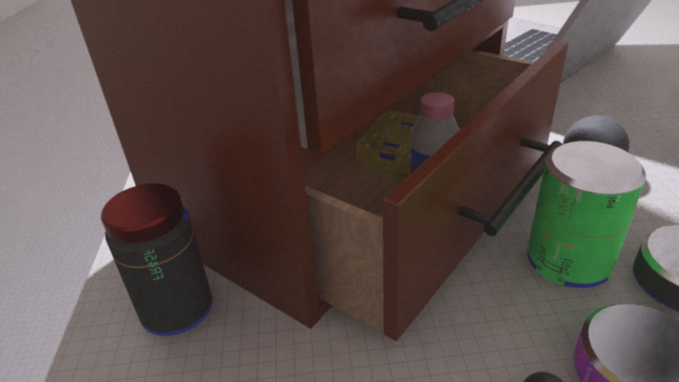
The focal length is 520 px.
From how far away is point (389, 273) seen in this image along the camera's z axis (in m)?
0.37

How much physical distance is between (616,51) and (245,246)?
0.74m

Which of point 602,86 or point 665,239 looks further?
point 602,86

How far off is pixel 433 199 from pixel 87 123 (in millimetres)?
2568

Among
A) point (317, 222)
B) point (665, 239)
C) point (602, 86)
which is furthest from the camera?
point (602, 86)

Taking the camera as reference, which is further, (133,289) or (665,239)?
(665,239)

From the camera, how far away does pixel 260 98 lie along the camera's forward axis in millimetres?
325

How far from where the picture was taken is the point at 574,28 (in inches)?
23.85

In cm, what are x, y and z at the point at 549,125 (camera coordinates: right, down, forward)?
(23.0, -7.2, 57.2)

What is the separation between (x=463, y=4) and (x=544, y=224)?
197 mm

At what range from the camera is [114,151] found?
7.625 feet

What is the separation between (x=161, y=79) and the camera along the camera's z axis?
385mm

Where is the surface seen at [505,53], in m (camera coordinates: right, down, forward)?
(0.272, -0.225, 0.856)

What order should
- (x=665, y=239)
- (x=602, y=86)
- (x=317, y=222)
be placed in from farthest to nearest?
(x=602, y=86)
(x=665, y=239)
(x=317, y=222)

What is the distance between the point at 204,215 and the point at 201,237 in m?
0.04

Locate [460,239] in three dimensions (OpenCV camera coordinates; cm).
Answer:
(10.4, 4.2, 44.9)

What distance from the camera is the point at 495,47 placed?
58.0 centimetres

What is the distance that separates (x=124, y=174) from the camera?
2.17 m

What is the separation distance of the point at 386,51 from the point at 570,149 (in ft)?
0.60

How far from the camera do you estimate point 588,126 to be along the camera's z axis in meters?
0.56

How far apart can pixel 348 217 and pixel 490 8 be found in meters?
0.27

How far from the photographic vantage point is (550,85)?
520 millimetres
